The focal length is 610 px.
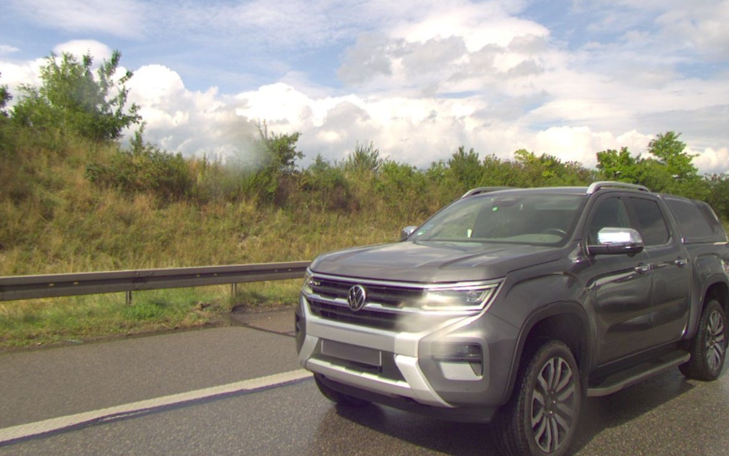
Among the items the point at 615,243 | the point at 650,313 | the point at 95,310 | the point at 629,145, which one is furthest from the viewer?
the point at 629,145

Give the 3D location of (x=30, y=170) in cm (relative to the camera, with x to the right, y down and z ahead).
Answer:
(-874, -145, 1514)

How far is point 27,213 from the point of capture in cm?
1327

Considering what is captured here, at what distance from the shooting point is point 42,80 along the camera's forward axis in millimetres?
31942

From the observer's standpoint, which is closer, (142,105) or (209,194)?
(209,194)

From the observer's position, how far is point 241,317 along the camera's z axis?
941 cm

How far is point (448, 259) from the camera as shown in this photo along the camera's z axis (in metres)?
3.71

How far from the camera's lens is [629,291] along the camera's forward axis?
474 centimetres

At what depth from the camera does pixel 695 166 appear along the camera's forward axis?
173 ft

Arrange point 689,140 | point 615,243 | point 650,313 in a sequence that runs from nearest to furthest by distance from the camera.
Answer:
point 615,243 → point 650,313 → point 689,140

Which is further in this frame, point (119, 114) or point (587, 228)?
point (119, 114)

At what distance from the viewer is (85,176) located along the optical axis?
1613cm

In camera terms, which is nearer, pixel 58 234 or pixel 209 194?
pixel 58 234

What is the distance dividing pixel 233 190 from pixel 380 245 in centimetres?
1602

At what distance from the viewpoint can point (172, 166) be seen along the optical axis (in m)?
17.9

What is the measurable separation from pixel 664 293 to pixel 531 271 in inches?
85.9

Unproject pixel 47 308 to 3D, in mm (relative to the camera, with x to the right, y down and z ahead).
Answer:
(-4684, 1141, 8581)

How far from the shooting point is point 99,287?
27.0 ft

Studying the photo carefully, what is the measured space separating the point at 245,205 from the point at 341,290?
52.2 ft

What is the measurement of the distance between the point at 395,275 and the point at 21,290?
585 cm

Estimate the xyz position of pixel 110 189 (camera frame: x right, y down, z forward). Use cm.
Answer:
(-709, -102, 1635)

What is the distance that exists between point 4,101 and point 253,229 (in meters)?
8.15

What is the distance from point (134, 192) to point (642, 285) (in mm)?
15090
